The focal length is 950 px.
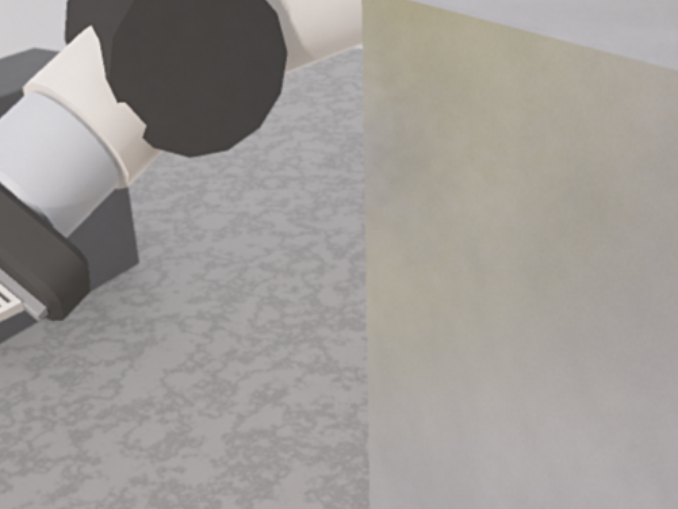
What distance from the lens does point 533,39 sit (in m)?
0.235

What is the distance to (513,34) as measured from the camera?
24.0cm

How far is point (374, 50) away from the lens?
11.63 inches

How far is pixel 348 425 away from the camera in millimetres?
2305

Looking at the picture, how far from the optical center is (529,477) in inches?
11.08

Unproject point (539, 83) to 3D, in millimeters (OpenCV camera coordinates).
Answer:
(48, -41, 237)

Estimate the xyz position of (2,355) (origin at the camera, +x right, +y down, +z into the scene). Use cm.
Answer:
(-95.9, 28.6, 263.8)

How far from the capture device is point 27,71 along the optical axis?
2736 millimetres

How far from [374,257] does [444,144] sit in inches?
2.51

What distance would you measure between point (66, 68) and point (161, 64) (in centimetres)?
4.4

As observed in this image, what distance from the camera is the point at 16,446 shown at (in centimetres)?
225.8

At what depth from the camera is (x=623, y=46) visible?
0.719 ft

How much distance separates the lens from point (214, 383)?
248.3 cm

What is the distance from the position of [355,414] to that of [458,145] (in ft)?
6.947

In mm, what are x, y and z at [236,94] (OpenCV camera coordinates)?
(-50, -77, 460)
